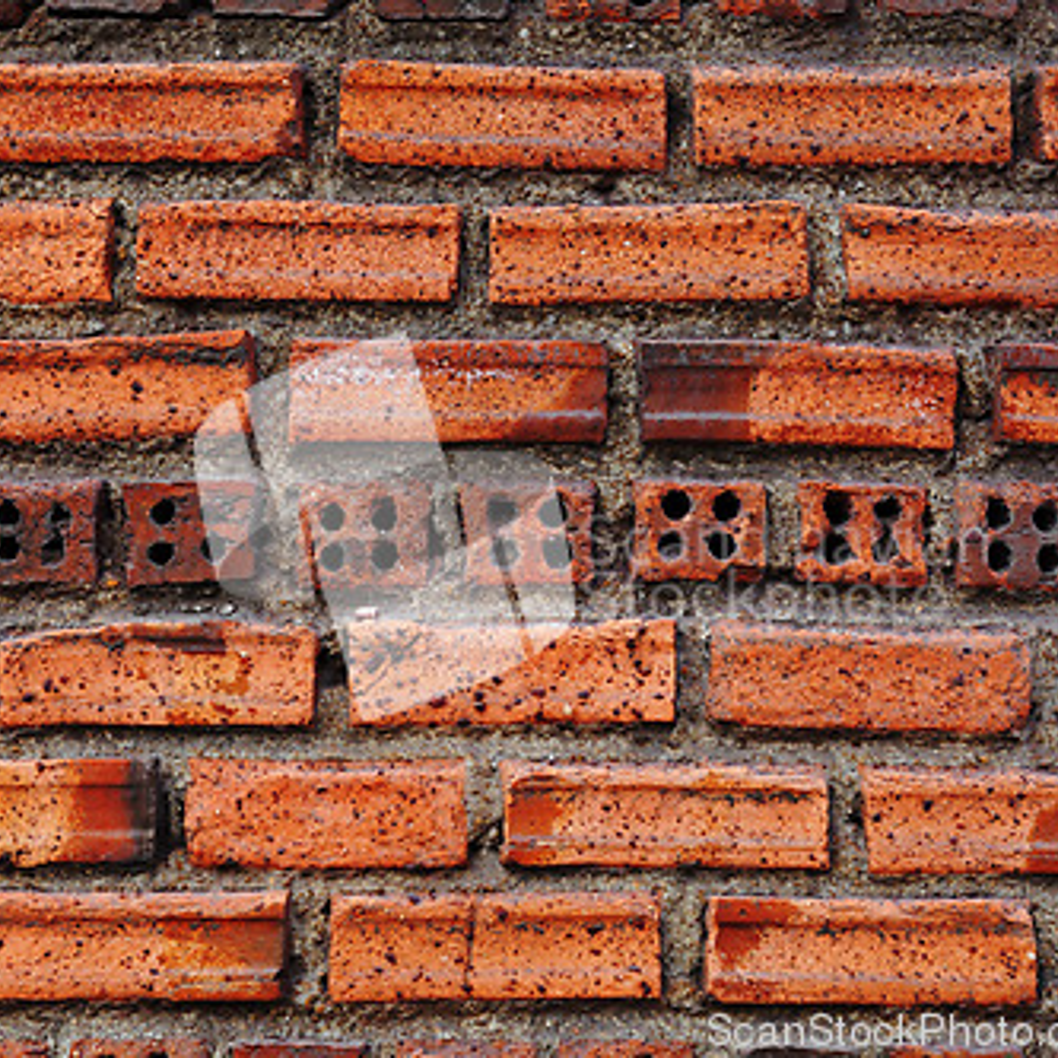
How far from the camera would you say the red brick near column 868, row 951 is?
Estimated at 764 mm.

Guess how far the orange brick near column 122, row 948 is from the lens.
Maybe 757 mm.

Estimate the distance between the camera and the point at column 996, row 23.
I'd say 802 mm.

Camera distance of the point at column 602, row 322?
784 mm.

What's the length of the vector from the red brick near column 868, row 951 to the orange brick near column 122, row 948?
Roughly 387 mm in a straight line.

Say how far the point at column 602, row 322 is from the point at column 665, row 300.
Roughly 36 mm in a straight line.

